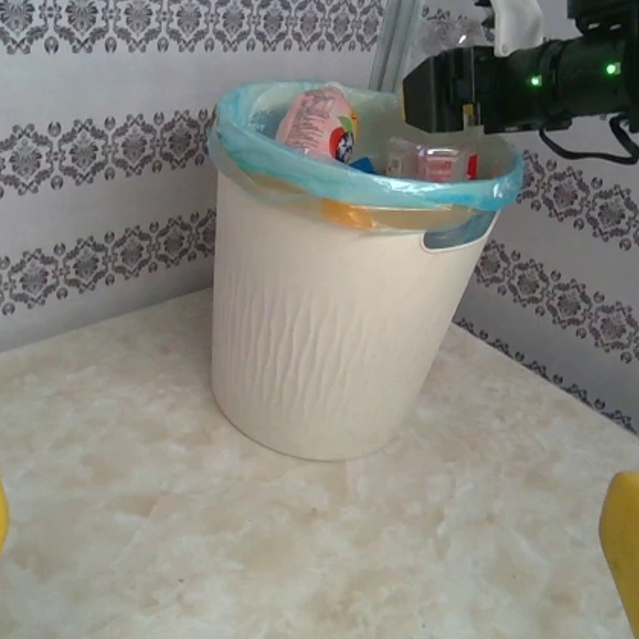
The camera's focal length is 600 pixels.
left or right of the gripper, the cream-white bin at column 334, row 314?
Right.

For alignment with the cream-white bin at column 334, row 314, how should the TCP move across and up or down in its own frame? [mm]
Right by 25 mm, down by 164 mm.

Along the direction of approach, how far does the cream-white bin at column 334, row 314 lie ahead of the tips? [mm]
348 mm.

